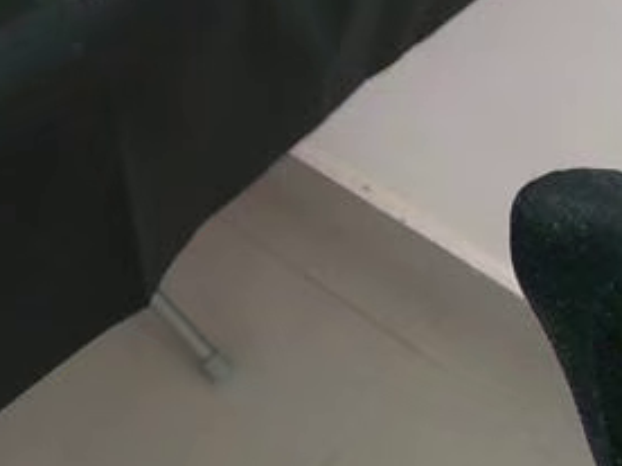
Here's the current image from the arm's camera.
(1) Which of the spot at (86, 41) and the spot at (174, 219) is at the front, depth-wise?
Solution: Between the spot at (174, 219) and the spot at (86, 41), the nearer to the camera turns out to be the spot at (86, 41).
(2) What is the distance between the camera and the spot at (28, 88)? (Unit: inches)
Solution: The spot at (28, 88) has a depth from the camera of 8.1 inches.
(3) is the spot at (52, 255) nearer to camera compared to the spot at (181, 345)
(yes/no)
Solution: Yes
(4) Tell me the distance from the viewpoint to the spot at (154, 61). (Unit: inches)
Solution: The spot at (154, 61) appears at a camera distance of 9.2 inches.
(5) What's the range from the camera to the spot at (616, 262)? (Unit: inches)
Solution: Relative to the camera, the spot at (616, 262) sits at a depth of 3.5 inches.
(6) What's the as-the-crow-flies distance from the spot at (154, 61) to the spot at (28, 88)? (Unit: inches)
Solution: A string stretched from the spot at (154, 61) to the spot at (28, 88) would measure 1.6 inches.
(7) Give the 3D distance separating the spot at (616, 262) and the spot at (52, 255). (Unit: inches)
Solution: Measured point to point, the spot at (616, 262) and the spot at (52, 255) are 7.0 inches apart.
